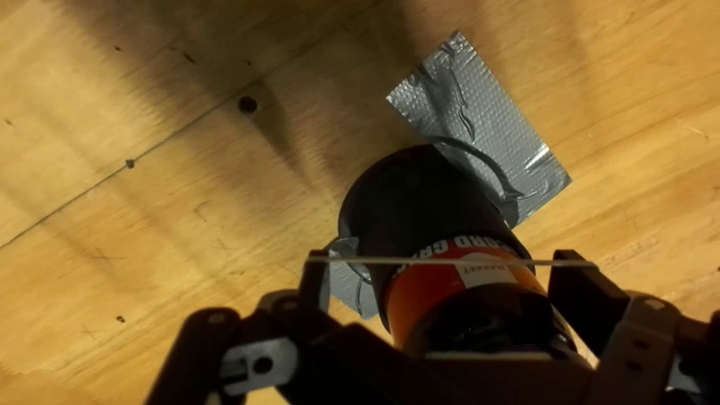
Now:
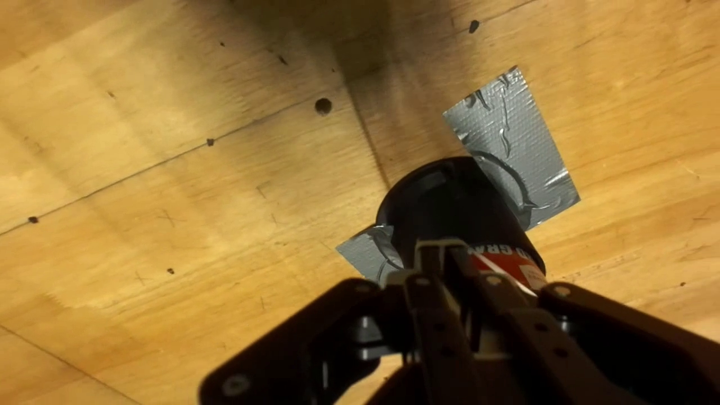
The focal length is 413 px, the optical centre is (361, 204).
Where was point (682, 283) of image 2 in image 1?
[718, 268]
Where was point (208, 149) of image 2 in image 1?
[130, 172]
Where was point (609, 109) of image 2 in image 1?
[580, 68]
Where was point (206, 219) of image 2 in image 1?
[147, 254]
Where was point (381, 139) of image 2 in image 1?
[322, 136]
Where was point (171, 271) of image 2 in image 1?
[121, 319]
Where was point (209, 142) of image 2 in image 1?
[129, 163]
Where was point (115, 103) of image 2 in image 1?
[15, 131]
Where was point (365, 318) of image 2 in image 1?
on the gripper
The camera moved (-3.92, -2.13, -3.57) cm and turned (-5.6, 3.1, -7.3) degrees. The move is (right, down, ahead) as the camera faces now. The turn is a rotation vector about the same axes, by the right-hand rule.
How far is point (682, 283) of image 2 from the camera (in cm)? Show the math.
Match in image 1: (718, 268)
Lens distortion: small
Without the rotation = (718, 268) rotated by (5.6, -3.1, 7.3) degrees = (668, 266)
Shift in y = 266 - 283 = -17 px
Pixels from centre = 266 - 204 = 62 px
Depth = (focal length * move down - pixels from centre * move ahead) / shift = (413 * (-2.13) - 62 * (-3.57)) / (-17) = (-879.69 - (-221.34)) / (-17) = -658.35 / (-17) = 38.7 cm
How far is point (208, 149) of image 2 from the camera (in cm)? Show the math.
Match in image 1: (130, 172)
Lens distortion: small
Without the rotation = (130, 172) rotated by (5.6, -3.1, 7.3) degrees = (105, 97)
Shift in x = 105 - 208 = -103 px
Pixels from centre = 105 - 361 = -256 px
Depth = (focal length * move right - pixels from centre * move ahead) / shift = (413 * (-3.92) - (-256) * (-3.57)) / (-103) = (-1618.96 - 913.92) / (-103) = -2532.88 / (-103) = 24.6 cm
